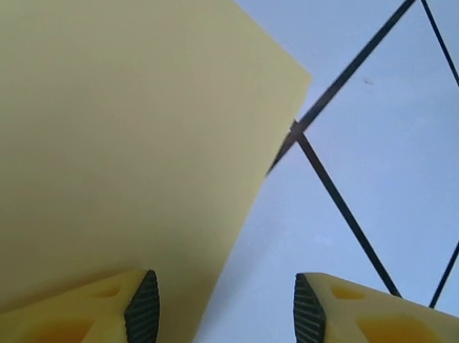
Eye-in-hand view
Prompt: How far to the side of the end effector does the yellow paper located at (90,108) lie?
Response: 3.1cm to the left

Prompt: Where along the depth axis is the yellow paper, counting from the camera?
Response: 9.3cm

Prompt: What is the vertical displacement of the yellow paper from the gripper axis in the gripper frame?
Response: 3.7cm up

